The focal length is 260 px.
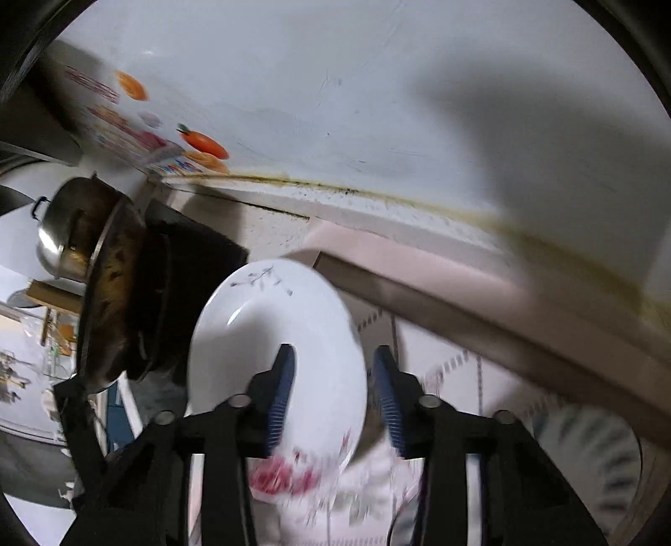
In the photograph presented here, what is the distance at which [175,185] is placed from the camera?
0.460 m

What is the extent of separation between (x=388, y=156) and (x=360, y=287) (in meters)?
0.106

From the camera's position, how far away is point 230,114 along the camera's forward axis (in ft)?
0.408

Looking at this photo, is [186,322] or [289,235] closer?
[289,235]

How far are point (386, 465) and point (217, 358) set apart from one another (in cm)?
19.4

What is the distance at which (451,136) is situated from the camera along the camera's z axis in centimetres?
7.3

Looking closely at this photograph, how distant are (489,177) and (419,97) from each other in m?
0.042

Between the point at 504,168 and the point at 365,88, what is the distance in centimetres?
5.6

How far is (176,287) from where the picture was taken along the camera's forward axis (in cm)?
32.1

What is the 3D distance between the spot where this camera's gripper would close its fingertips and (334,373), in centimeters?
5.5

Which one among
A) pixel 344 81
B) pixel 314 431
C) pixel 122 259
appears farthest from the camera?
pixel 122 259

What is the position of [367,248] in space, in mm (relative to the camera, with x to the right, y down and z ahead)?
(24, -28, 196)

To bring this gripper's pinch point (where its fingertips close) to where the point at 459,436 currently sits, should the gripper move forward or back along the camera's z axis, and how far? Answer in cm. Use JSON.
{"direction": "back", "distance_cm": 7.0}

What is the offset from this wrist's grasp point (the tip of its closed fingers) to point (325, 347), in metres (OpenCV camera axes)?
(-0.009, 0.009, 0.060)

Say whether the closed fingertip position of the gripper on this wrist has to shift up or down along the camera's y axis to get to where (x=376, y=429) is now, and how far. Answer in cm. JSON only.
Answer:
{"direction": "down", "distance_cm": 6.2}

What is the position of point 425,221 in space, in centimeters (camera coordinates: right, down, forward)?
(5.0, -3.6, 13.7)

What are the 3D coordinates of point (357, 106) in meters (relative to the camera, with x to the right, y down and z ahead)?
(0.008, -0.068, 0.082)

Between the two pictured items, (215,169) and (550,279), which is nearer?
(550,279)

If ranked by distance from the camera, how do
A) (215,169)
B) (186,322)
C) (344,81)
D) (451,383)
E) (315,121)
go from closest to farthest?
(344,81), (315,121), (451,383), (215,169), (186,322)

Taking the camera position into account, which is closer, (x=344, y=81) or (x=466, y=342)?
(x=344, y=81)

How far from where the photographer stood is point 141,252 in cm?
27.6

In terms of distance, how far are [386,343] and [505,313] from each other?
0.269 ft

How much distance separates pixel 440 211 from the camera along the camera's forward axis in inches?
5.00

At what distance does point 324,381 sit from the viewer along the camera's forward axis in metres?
0.184

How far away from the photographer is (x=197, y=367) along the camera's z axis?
24.0 cm

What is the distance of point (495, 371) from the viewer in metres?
0.130

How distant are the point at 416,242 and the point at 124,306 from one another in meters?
0.305
